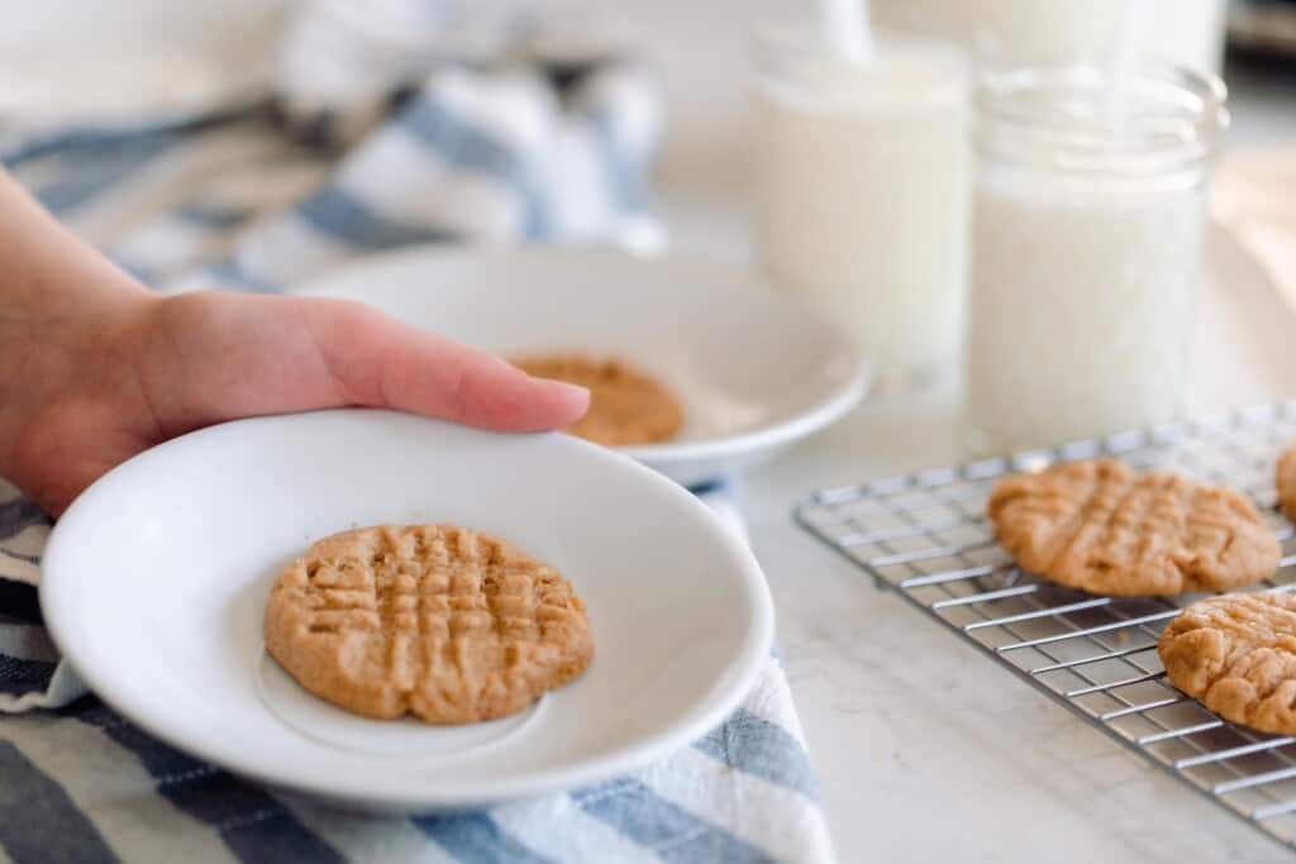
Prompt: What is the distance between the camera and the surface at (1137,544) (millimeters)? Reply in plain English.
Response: In this image, the depth of the surface at (1137,544) is roughly 592 mm.

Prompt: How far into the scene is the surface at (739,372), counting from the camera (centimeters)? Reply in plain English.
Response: The surface at (739,372) sits 73.6 cm from the camera.

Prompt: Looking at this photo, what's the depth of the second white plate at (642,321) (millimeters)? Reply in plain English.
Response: In camera coordinates, the second white plate at (642,321) has a depth of 769 mm.

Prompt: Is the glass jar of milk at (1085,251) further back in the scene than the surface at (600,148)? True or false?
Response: false

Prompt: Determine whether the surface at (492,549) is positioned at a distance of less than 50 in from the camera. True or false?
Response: true

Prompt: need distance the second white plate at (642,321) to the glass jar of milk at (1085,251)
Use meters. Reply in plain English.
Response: Between the second white plate at (642,321) and the glass jar of milk at (1085,251), the distance is 0.162 m.

